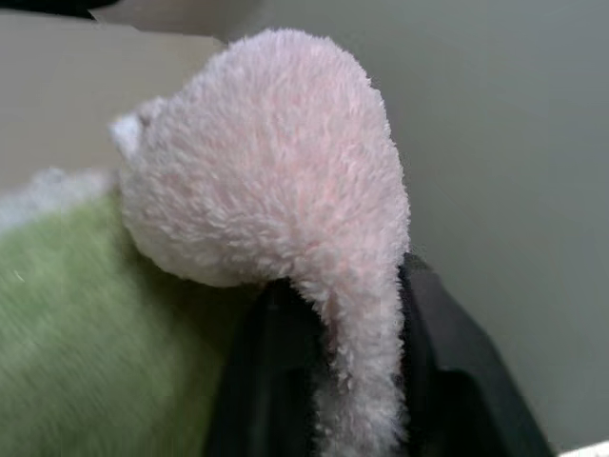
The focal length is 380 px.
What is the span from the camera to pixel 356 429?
6.8cm

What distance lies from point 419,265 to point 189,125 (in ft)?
0.180

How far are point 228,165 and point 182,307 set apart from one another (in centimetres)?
4.1

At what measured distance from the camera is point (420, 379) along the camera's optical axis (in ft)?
0.208

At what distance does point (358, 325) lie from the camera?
66 mm

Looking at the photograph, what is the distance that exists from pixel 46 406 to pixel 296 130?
75mm

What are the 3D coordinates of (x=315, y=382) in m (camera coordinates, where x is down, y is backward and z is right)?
(0.029, -0.071, 0.002)

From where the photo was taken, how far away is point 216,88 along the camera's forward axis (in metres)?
0.075

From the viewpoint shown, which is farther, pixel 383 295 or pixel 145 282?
pixel 145 282

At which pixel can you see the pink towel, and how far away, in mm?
[286,171], 69 mm

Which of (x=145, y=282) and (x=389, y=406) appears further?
(x=145, y=282)

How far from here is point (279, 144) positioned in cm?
7.1

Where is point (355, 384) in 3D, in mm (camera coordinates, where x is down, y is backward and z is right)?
(28, -68, 9)

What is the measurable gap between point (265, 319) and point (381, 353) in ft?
0.071

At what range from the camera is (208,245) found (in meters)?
0.070

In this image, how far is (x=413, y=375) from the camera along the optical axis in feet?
0.216

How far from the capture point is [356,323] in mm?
66
